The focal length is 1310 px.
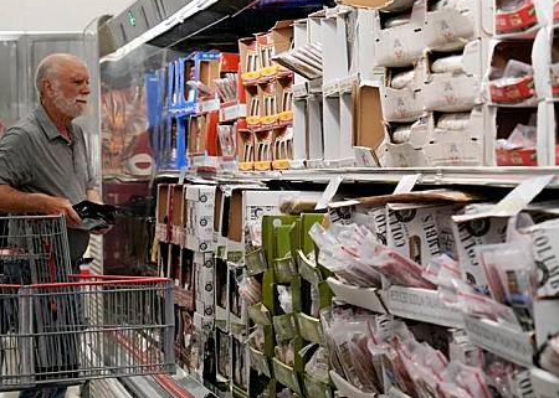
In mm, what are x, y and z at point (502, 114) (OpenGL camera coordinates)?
(441, 167, -2607)

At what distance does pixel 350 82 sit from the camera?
361 cm

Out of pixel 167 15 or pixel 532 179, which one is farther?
pixel 167 15

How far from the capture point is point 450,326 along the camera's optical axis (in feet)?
8.08

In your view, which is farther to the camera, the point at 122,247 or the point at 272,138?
the point at 122,247

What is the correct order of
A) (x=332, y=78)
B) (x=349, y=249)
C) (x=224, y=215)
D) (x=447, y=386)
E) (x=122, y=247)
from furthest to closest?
(x=122, y=247) → (x=224, y=215) → (x=332, y=78) → (x=349, y=249) → (x=447, y=386)

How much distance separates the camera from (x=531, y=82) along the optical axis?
2.43 metres

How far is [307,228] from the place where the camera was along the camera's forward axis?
3503 mm

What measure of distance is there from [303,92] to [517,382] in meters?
2.35

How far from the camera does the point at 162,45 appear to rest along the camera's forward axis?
6974 mm

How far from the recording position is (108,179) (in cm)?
755

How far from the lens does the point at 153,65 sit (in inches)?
276

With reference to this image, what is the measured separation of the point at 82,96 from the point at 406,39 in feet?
8.52

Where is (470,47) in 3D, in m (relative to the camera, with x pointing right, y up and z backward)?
(0.39, 0.31, -2.70)

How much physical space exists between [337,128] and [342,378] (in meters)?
1.05

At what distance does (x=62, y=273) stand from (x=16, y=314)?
0.73 meters

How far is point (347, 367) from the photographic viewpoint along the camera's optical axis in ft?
9.98

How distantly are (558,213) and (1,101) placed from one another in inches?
414

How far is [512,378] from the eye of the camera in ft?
6.61

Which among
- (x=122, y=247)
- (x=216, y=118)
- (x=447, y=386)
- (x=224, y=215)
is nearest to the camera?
(x=447, y=386)

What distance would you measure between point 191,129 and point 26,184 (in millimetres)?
1211

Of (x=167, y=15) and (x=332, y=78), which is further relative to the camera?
(x=167, y=15)

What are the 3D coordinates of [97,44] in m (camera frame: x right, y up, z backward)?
(-1.11, 0.95, -8.01)
